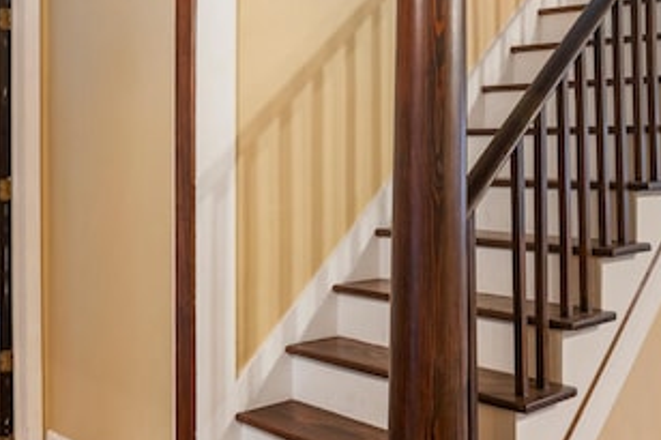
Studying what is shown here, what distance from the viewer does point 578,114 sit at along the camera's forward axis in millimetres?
2237

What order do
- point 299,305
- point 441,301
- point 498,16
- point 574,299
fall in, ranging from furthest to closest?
point 498,16, point 299,305, point 574,299, point 441,301

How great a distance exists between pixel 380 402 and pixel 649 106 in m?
1.27

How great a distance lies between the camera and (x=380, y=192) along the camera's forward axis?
10.3 ft

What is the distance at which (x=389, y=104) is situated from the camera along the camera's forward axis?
3123 mm

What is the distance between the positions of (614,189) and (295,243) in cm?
111

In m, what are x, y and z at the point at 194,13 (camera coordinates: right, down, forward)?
(-0.42, -0.65, 2.50)

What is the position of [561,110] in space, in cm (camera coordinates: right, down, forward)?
(66, -31, 223)

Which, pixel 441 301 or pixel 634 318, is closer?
pixel 441 301

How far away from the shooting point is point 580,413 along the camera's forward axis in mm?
2344

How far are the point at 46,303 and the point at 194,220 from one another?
3.88 ft

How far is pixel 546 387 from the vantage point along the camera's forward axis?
2197mm

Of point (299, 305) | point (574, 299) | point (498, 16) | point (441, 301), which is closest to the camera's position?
point (441, 301)

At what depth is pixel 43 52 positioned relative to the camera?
3338 millimetres

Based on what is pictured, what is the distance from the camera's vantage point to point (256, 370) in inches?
108

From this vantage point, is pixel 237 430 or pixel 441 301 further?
pixel 237 430

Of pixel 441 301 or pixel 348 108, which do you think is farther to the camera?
pixel 348 108

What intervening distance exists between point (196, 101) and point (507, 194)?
3.81 ft

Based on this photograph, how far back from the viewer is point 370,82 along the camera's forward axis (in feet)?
9.98

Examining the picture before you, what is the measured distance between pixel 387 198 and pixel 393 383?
4.61ft

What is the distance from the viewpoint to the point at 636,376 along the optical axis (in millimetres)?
2618

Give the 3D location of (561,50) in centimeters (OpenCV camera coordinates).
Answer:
(65, -48, 218)

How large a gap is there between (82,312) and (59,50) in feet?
3.44
